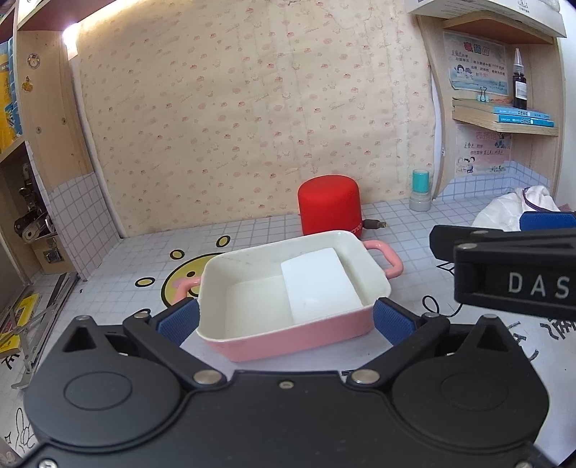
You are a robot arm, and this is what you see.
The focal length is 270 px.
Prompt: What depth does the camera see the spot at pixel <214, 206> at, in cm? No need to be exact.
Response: 44 cm

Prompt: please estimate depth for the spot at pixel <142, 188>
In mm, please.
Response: 413 mm

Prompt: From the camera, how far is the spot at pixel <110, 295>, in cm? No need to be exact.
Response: 31 cm

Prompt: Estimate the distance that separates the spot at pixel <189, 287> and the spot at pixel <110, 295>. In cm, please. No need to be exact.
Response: 17 cm

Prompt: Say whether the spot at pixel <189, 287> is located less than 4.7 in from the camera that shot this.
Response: Nope

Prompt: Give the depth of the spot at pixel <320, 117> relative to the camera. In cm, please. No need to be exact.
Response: 36 cm

